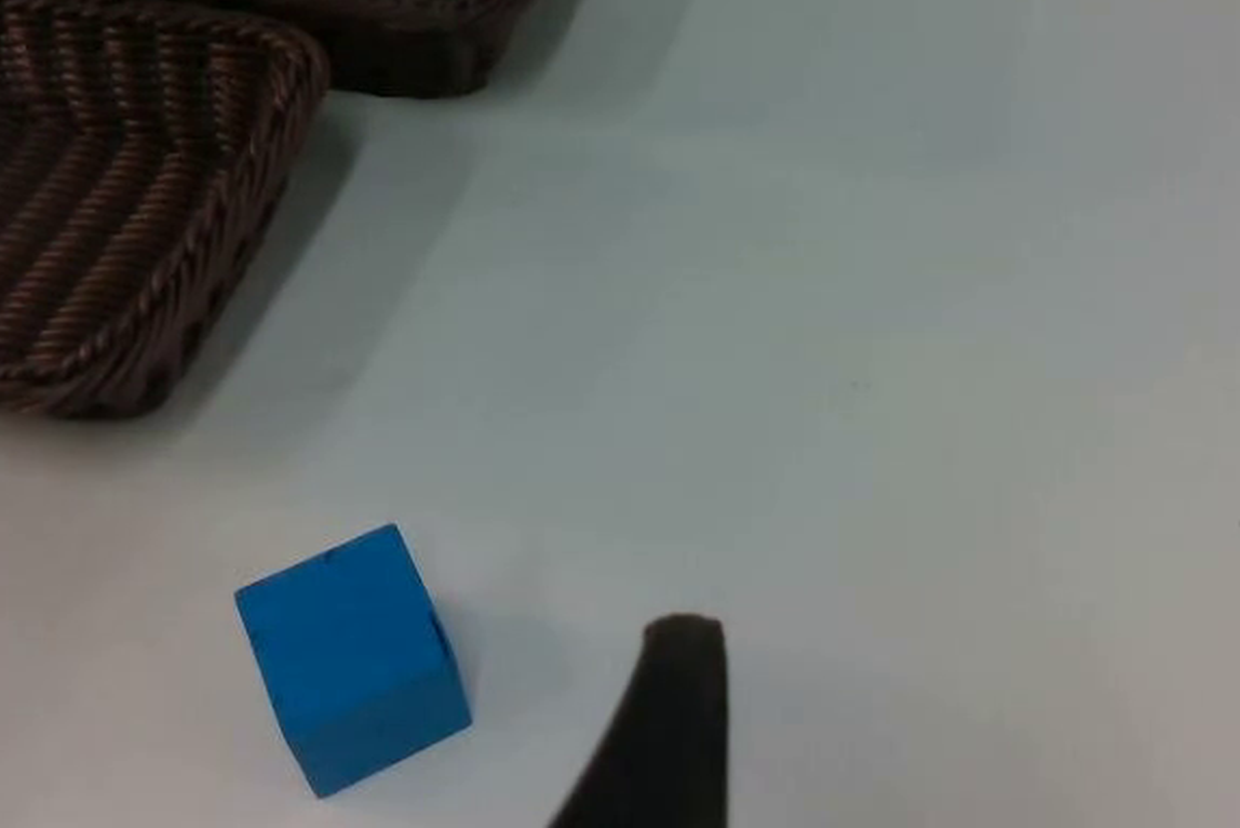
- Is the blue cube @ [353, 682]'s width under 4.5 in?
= yes
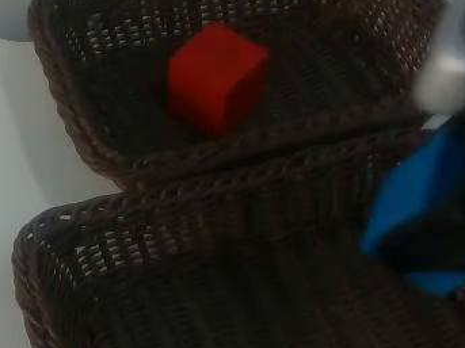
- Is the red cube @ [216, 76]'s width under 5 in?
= yes
